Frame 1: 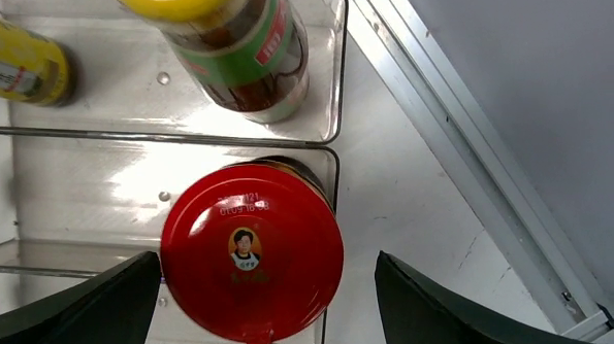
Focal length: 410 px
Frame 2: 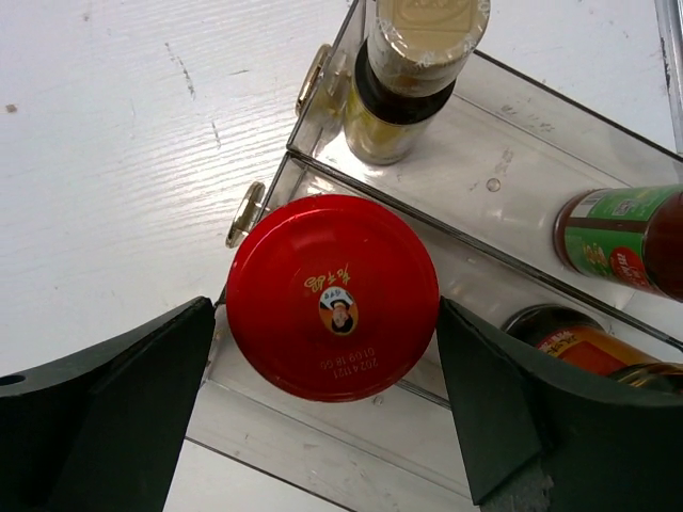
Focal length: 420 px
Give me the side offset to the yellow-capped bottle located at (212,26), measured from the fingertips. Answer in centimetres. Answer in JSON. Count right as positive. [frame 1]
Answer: {"right_cm": -1.1}
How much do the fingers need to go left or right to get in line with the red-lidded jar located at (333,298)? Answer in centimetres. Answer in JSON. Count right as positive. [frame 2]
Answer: {"right_cm": 0.4}
